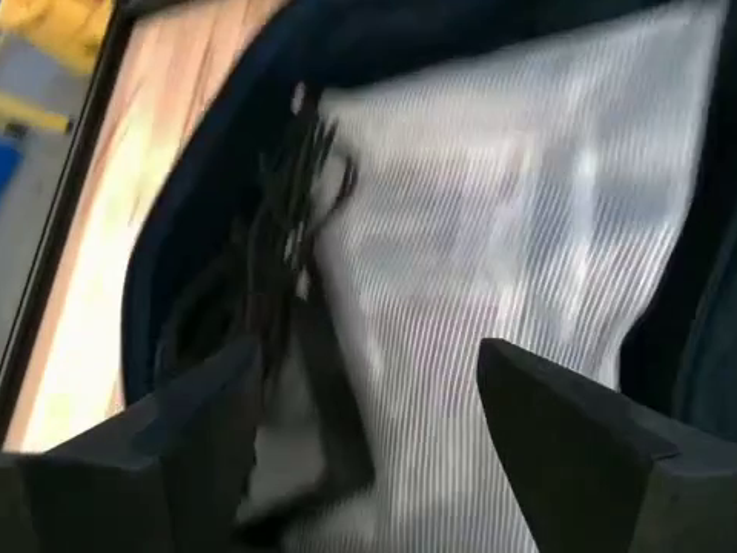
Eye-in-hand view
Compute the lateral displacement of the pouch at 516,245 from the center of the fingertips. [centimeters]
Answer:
8.2 right
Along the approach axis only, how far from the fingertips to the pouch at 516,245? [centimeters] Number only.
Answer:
12.9
